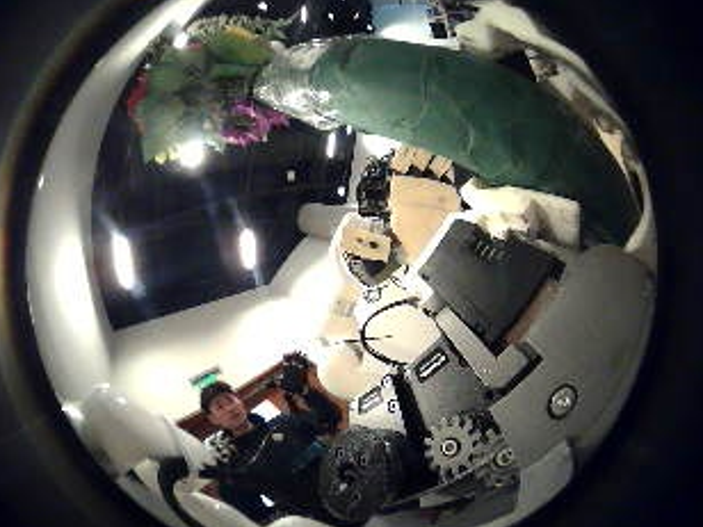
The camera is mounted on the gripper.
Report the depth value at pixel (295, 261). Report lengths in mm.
2964 mm.
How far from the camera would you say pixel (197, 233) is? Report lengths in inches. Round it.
70 in.
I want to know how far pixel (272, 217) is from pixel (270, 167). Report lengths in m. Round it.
0.85 m.
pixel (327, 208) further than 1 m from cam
Yep.
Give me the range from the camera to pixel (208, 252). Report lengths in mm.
1997 mm.
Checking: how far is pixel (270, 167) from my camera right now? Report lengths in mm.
2315 mm.
